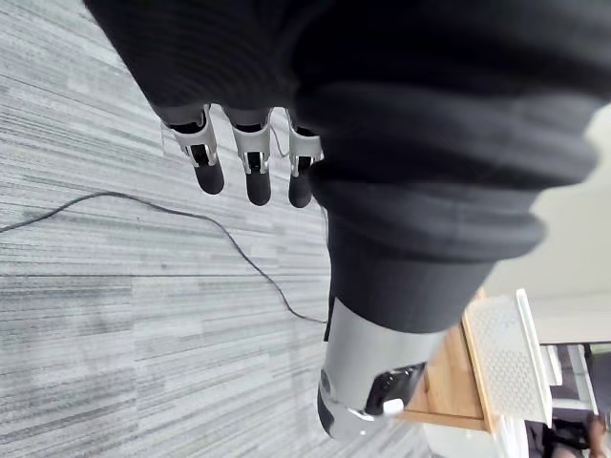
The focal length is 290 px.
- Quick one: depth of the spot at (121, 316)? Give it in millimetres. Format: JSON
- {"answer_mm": 584}
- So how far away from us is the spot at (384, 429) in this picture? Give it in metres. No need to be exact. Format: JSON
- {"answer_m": 1.21}
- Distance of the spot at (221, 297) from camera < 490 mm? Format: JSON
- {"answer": false}
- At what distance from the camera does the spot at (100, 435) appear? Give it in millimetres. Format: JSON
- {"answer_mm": 516}
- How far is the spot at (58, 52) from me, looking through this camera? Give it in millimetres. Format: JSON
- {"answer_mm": 593}
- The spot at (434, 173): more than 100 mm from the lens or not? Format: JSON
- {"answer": false}
